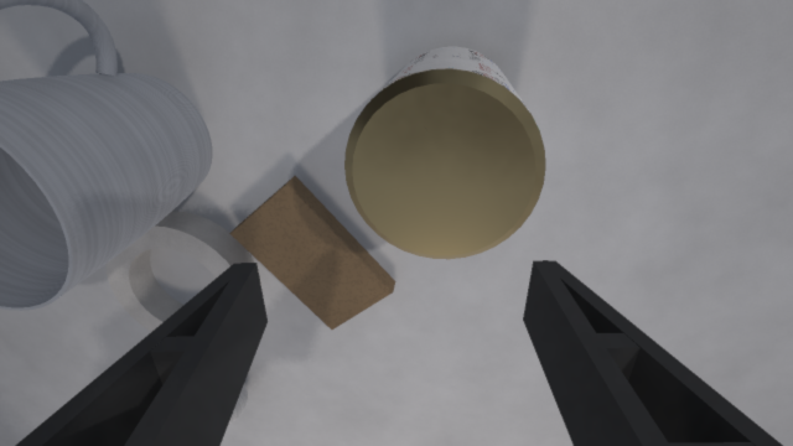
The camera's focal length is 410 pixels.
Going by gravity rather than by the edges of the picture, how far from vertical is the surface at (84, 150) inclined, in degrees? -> 1
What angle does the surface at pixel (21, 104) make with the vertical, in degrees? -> 1
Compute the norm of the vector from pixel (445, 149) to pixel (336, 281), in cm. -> 17.7
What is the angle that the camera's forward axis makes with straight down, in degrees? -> 28
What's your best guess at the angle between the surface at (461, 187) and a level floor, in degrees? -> 0
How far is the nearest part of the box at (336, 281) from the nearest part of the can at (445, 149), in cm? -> 6.9
